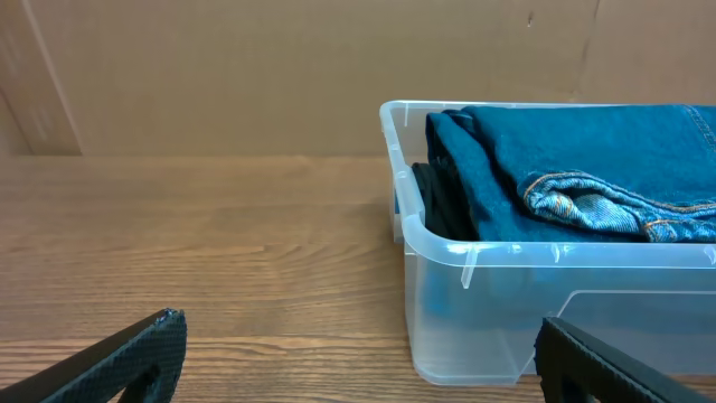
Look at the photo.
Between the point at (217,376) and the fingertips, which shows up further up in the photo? The fingertips.
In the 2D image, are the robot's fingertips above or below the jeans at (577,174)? Below.
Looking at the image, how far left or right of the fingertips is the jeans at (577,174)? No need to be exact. 15 cm right.
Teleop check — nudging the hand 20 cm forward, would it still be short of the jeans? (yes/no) No.
